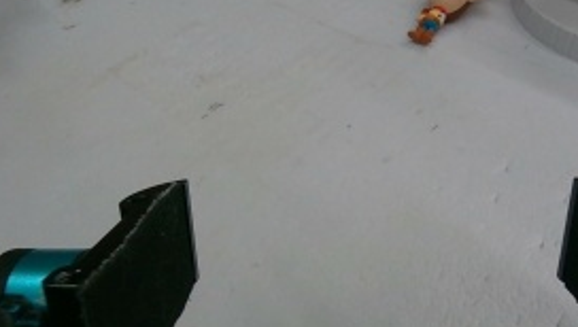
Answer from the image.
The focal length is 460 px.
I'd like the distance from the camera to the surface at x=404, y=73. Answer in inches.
10.4 inches

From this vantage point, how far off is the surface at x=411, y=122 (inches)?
9.2 inches

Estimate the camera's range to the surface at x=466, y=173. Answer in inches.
8.0 inches

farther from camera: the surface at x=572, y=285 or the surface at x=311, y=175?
The surface at x=311, y=175

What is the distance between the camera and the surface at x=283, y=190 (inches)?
8.6 inches

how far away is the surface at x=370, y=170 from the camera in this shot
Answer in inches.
8.5 inches

